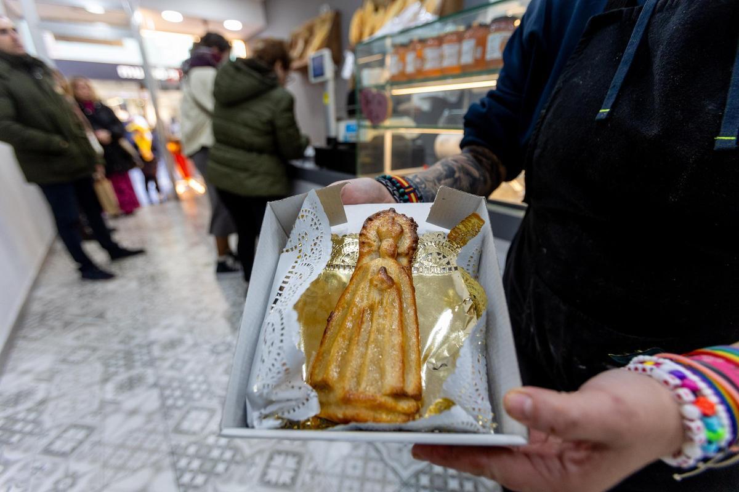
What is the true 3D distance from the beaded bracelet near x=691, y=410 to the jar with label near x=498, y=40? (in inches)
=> about 27.6 inches
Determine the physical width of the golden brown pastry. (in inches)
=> about 3.0 inches
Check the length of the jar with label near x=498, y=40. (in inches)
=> about 4.0 inches
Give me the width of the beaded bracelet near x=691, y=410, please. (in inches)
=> about 2.5 inches
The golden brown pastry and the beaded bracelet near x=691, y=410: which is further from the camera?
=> the golden brown pastry
